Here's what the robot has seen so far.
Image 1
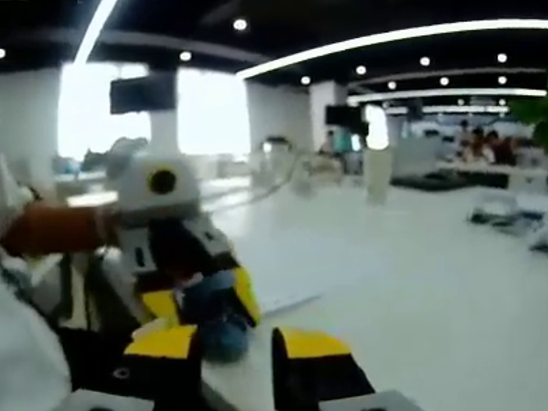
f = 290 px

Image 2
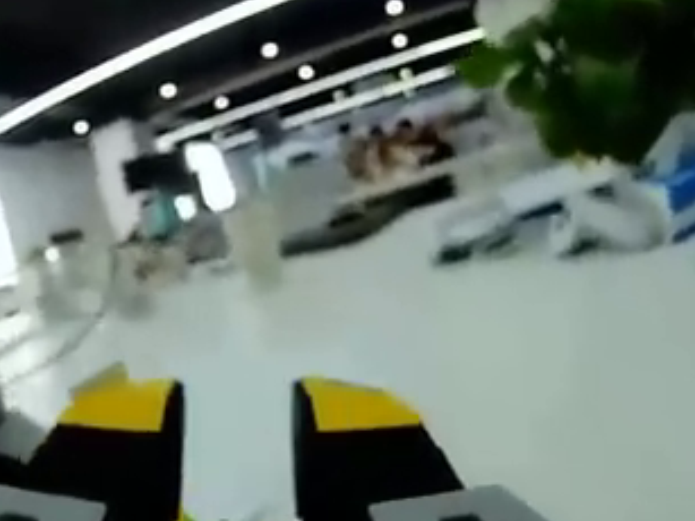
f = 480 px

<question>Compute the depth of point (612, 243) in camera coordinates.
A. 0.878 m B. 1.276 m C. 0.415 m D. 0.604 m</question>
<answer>C. 0.415 m</answer>
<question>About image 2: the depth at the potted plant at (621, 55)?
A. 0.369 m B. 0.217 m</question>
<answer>A. 0.369 m</answer>
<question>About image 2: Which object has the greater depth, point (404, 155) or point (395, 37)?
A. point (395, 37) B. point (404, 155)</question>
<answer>A. point (395, 37)</answer>
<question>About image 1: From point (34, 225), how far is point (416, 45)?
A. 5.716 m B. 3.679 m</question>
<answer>A. 5.716 m</answer>
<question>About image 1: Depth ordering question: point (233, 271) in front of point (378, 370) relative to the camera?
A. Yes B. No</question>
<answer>B. No</answer>
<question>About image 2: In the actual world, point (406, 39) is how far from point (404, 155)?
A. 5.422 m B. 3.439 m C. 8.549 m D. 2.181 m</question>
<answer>D. 2.181 m</answer>
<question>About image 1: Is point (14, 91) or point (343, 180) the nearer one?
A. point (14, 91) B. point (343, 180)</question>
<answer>B. point (343, 180)</answer>
